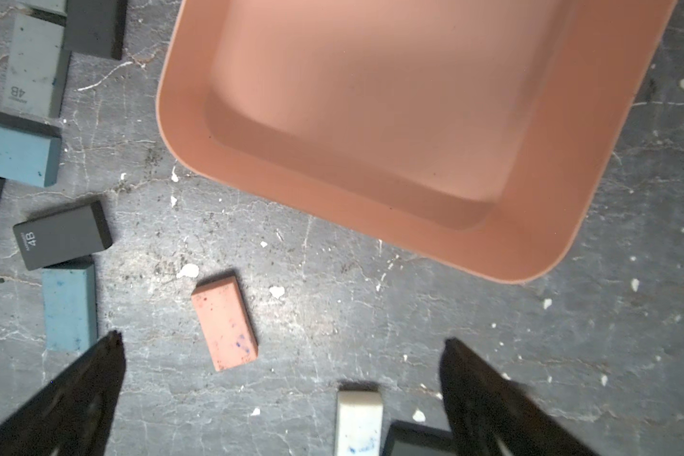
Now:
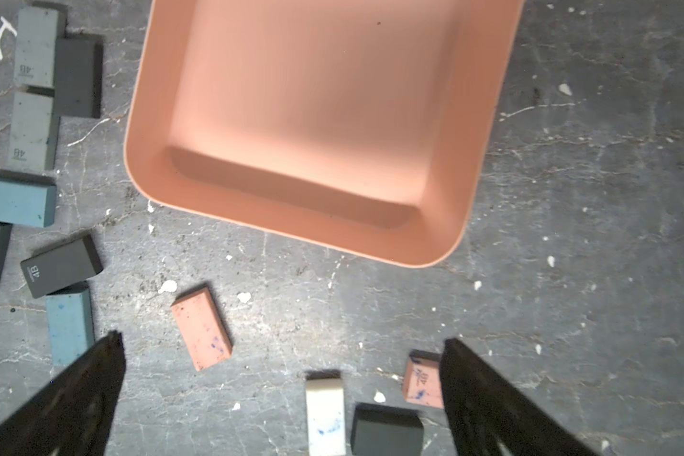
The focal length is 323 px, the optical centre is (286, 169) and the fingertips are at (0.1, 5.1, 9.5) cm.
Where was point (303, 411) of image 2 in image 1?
[332, 424]
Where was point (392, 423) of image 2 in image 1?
[430, 446]
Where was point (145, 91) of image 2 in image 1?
[187, 29]
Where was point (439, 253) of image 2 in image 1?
[533, 268]
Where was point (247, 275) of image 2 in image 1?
[283, 267]
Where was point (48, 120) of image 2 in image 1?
[56, 55]
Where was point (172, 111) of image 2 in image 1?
[213, 60]
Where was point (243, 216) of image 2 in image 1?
[287, 198]
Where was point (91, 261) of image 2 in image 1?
[100, 233]
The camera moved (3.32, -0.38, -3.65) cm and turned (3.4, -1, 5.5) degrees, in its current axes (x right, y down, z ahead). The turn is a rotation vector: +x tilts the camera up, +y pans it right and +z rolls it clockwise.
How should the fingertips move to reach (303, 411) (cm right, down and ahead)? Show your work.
Same point in image 1: (332, 424)
Lens distortion: small
With the camera's turn undone = (332, 424) rotated by (-3.4, 1, -5.5) degrees = (367, 451)
Disparity in x = 367 - 303 = 64 px
Pixels from centre = 367 - 286 = 81 px
Depth = (focal length · move right - pixels from centre · move ahead) / disparity = (323 · 3.32 - 81 · (-3.65)) / 64 = (1072.36 - (-295.65)) / 64 = 1368.01 / 64 = 21.4 cm
Right of the camera ≈ 1.2 cm
Down from the camera ≈ 15.0 cm
Offset = (right, down, depth) - fingertips = (1.2, 15.0, 21.4) - (0.1, 5.1, 9.5) = (1.1, 9.9, 11.9) cm
Is that point where the fingertips would close? no
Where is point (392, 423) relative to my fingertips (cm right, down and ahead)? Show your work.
Same point in image 1: (430, 446)
Lens distortion: small
With the camera's turn undone = (430, 446) rotated by (-3.4, 1, -5.5) degrees = (473, 467)
Disparity in x = 473 - 392 = 81 px
Pixels from centre = 473 - 286 = 187 px
Depth = (focal length · move right - pixels from centre · move ahead) / disparity = (323 · 3.32 - 187 · (-3.65)) / 81 = (1072.36 - (-682.55)) / 81 = 1754.91 / 81 = 21.7 cm
Right of the camera ≈ 7.1 cm
Down from the camera ≈ 16.0 cm
Offset = (right, down, depth) - fingertips = (7.1, 16.0, 21.7) - (0.1, 5.1, 9.5) = (7.0, 10.9, 12.2) cm
Is that point where the fingertips would close? no
